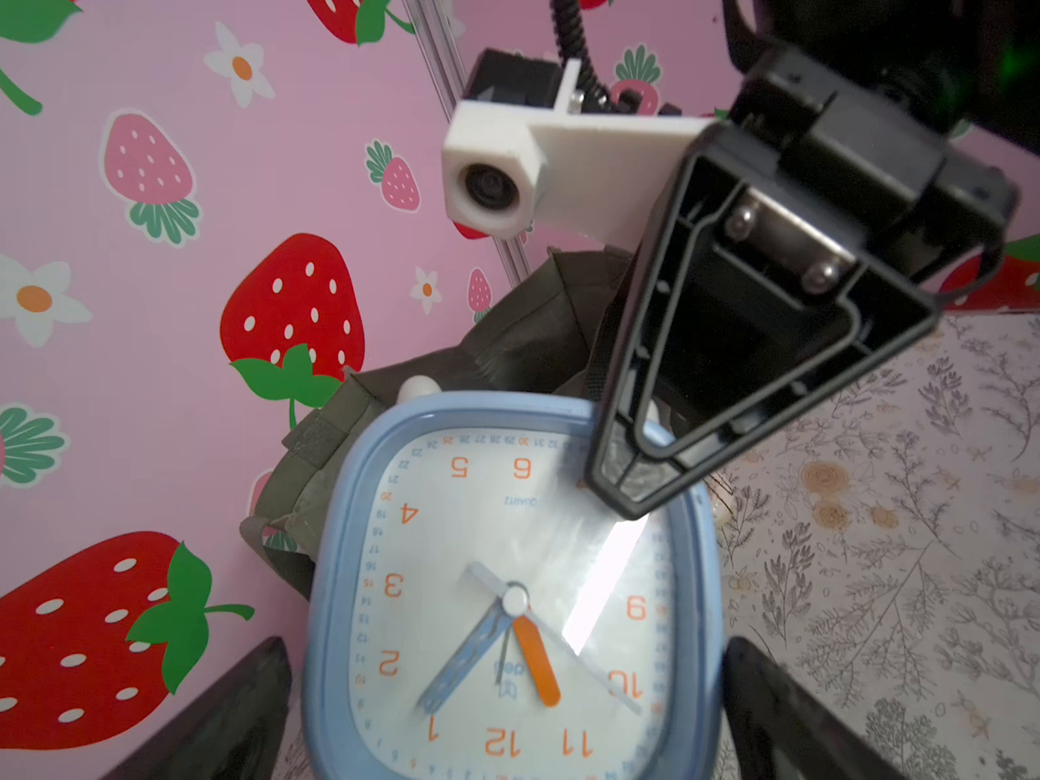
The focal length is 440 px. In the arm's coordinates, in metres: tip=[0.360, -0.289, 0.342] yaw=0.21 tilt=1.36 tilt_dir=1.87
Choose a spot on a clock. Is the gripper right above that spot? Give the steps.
Clock: at (511, 573)
Where the gripper would land: (524, 665)
Offset right in the image ≈ 0.000 m
Offset up in the image ≈ 0.016 m
Image right, in the arm's axes = (cos(yaw), sin(yaw)) = (cos(0.21), sin(0.21)) = (0.978, 0.208)
Image up, in the arm's axes = (-sin(yaw), cos(yaw)) = (-0.208, 0.978)
Move = offset right × image right + offset up × image up = 0.000 × (0.978, 0.208) + 0.016 × (-0.208, 0.978) = (-0.003, 0.016) m
New position = tip + move = (0.360, -0.289) + (-0.003, 0.016) = (0.357, -0.273) m
Length of the move = √((-0.003)² + 0.016²) = 0.016 m
Lined up (within 0.02 m)? 0.016 < 0.02, so yes
